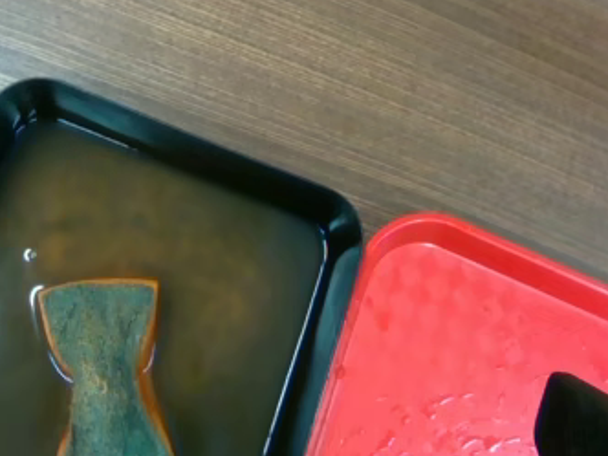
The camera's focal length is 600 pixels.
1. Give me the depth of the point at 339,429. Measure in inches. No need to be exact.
Approximately 12 inches.
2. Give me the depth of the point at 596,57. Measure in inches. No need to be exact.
Approximately 17 inches.
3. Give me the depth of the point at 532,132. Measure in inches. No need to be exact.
Approximately 15 inches.
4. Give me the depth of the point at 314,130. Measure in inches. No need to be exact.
Approximately 14 inches.
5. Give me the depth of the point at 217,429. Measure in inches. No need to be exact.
Approximately 11 inches.
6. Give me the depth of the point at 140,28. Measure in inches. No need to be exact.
Approximately 13 inches.
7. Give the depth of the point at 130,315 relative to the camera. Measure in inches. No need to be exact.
Approximately 10 inches.
